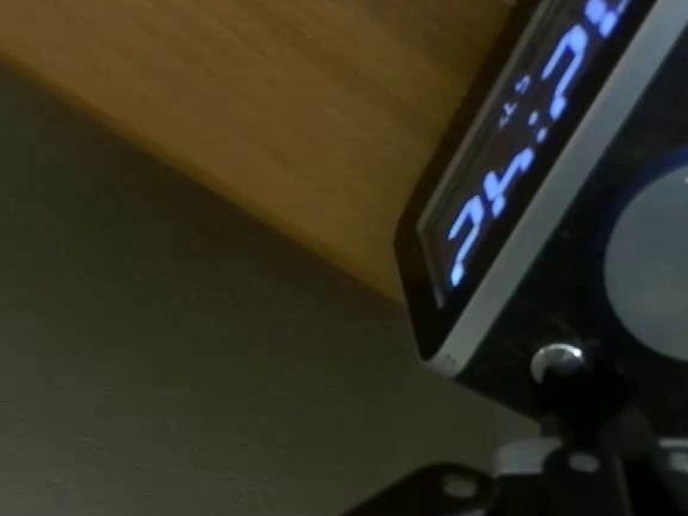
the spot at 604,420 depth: 5.4 inches
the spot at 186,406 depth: 20.1 inches
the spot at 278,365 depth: 22.5 inches
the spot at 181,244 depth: 23.8 inches
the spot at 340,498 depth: 20.5 inches
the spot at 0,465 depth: 16.7 inches
